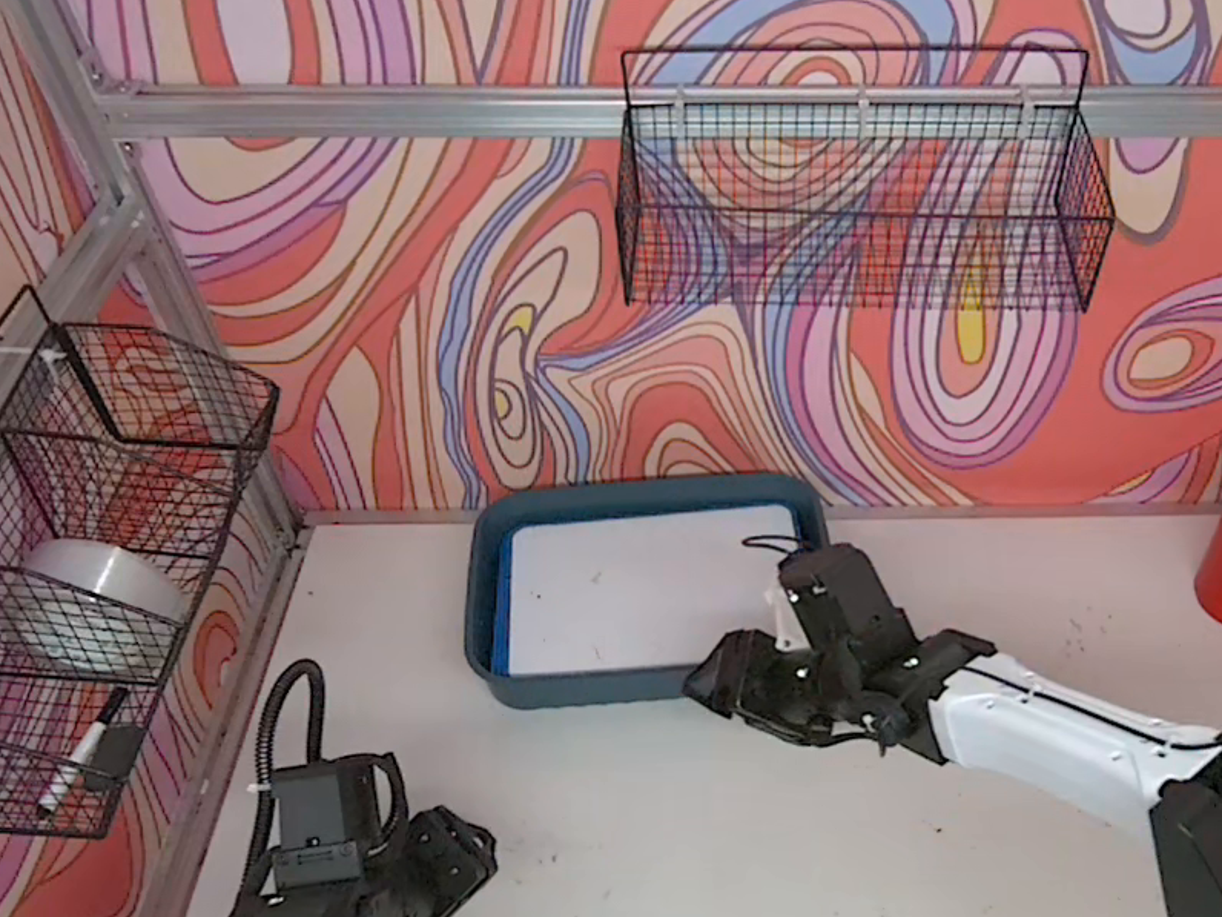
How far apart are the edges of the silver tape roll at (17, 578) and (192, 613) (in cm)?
9.9
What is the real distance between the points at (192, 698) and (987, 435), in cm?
84.0
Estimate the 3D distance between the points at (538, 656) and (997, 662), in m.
0.50
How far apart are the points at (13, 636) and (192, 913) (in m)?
0.32
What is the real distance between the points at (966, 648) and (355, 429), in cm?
74.5
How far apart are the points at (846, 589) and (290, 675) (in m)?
0.36
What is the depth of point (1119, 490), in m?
1.25
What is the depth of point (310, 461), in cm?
120.9
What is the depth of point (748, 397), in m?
1.16
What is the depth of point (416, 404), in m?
1.15
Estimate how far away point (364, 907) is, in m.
0.63
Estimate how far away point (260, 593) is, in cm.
122.0
